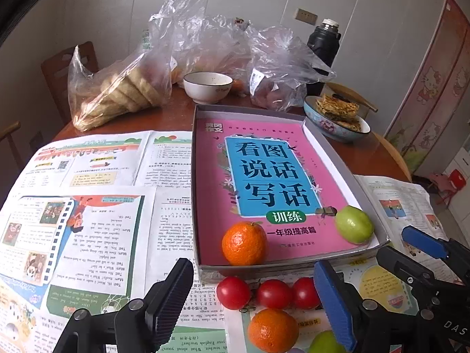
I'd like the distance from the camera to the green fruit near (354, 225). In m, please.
It's 0.224 meters away.
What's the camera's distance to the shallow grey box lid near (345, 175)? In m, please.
Roughly 0.307 meters.
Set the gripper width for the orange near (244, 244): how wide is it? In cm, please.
3.9 centimeters wide.
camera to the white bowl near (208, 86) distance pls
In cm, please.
Roughly 37.7 centimeters.
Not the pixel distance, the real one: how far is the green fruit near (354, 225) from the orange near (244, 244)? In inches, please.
Roughly 5.3 inches in a straight line.
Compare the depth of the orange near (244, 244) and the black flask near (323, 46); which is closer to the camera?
The orange, I think.
